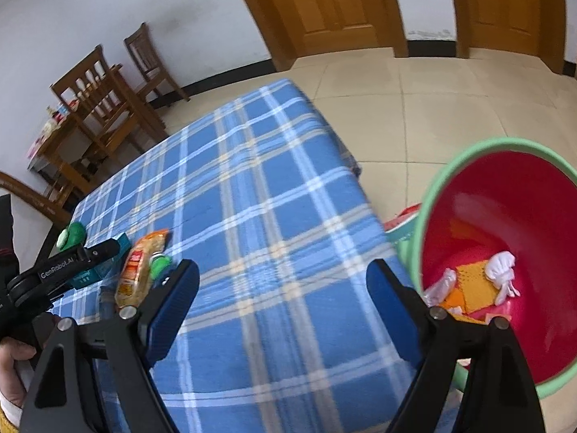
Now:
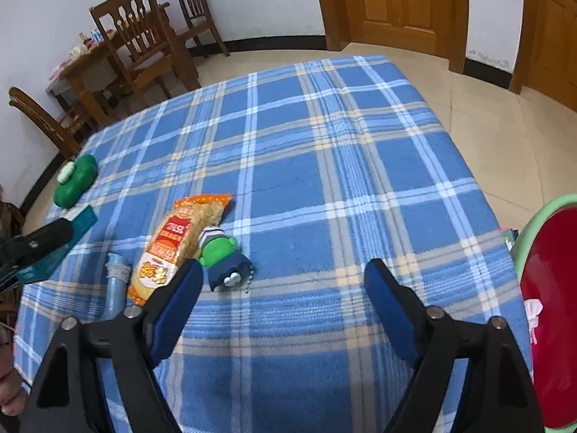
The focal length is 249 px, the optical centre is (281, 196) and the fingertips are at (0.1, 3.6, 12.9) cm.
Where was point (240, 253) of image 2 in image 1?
[174, 266]
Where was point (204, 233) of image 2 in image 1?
[152, 257]
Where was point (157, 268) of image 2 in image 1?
[127, 286]
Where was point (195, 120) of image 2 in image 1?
[147, 177]
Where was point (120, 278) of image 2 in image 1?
[109, 301]
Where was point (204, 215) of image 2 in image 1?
[152, 245]
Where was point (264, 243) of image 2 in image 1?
[189, 256]
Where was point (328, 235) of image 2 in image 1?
[224, 241]
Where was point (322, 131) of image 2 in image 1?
[226, 165]
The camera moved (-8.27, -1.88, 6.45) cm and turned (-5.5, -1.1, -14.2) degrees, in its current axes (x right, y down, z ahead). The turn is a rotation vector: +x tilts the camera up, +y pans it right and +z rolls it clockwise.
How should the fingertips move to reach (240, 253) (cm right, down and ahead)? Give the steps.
Match in image 1: (174, 266)
Lens distortion: too large to triangulate
Estimated depth ≈ 15.1 cm
Right of the camera ≈ -2.6 cm
Down from the camera ≈ 3.6 cm
Offset = (right, down, depth) − fingertips = (-2.6, 3.6, 15.1) − (0.1, 3.6, 12.9) = (-2.7, 0.0, 2.2) cm
Between the fingers? no
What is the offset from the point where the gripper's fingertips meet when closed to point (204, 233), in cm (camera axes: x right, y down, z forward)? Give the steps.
Match in image 1: (152, 257)
Lens distortion: too large to triangulate
Estimated depth ≈ 16.0 cm
Right of the camera ≈ -5.2 cm
Down from the camera ≈ 2.5 cm
Offset = (right, down, depth) − fingertips = (-5.2, 2.5, 16.0) − (0.1, 3.6, 12.9) = (-5.3, -1.1, 3.1) cm
Between the fingers? no
